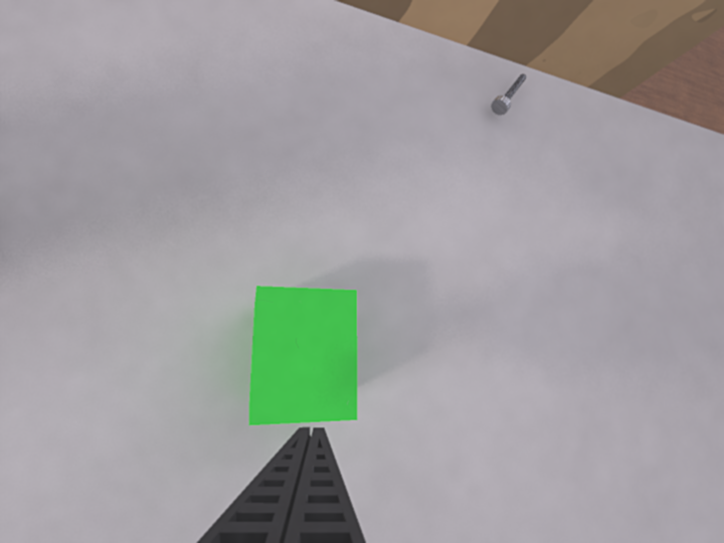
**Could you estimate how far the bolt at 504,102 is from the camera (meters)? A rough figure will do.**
0.31

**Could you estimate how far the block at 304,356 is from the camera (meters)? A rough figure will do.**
0.17

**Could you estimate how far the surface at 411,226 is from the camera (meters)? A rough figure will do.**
0.28

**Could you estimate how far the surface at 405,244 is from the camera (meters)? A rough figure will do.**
0.28

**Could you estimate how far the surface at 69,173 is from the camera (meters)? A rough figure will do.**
0.23

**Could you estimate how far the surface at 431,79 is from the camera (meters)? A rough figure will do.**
0.31

